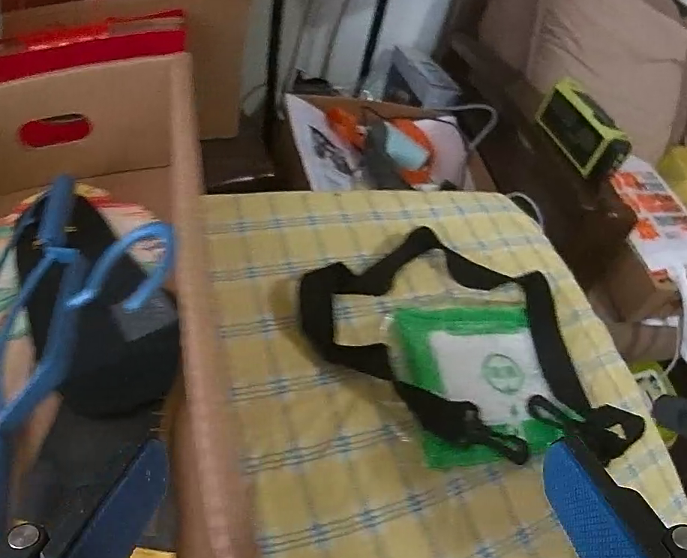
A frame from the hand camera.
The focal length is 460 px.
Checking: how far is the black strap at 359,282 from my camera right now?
It's roughly 13.3 in from the lens.
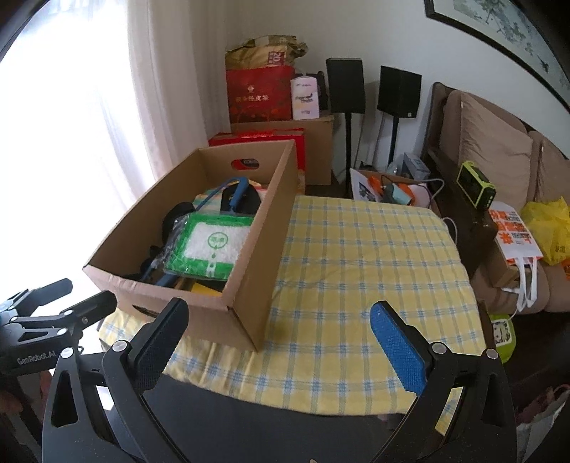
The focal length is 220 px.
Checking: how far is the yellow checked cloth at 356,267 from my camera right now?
It's roughly 12.6 in from the lens.
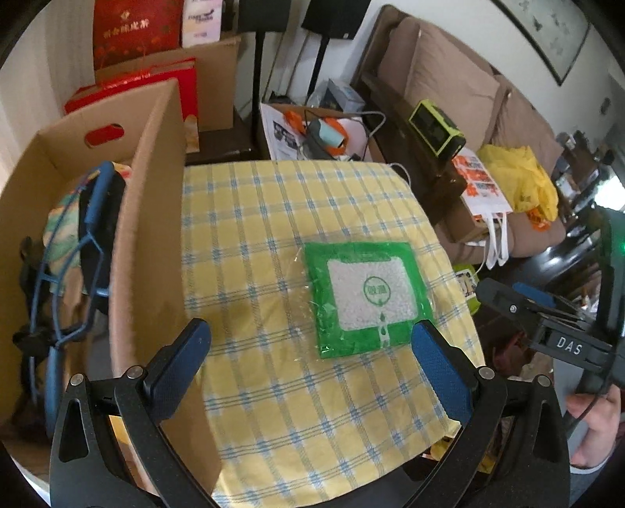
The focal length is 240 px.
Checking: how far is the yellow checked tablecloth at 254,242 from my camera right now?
It's roughly 9.8 in from the lens.
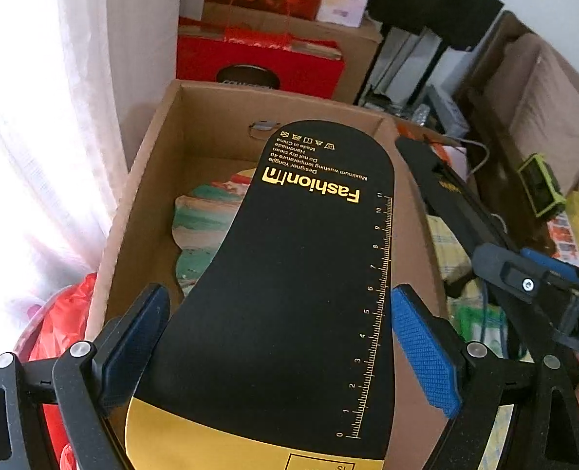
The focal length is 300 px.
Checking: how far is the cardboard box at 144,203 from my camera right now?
It's roughly 8.4 in from the lens.
